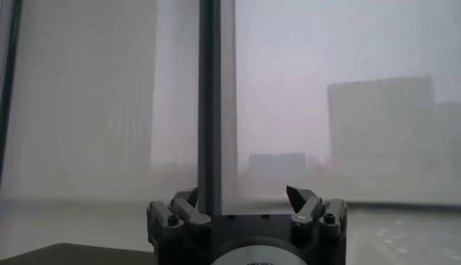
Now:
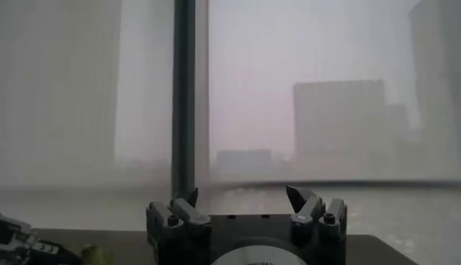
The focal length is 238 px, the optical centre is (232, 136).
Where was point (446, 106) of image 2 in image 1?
out of view
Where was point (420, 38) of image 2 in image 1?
out of view
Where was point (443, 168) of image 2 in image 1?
out of view
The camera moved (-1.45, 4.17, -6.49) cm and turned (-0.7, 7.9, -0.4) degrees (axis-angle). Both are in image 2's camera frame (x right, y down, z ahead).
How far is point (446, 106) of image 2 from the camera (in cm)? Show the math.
Same point in image 1: out of view, so can't triangulate
Depth ≈ 93.0 cm
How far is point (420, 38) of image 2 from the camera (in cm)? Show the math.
Same point in image 1: out of view, so can't triangulate
Depth ≈ 95.2 cm
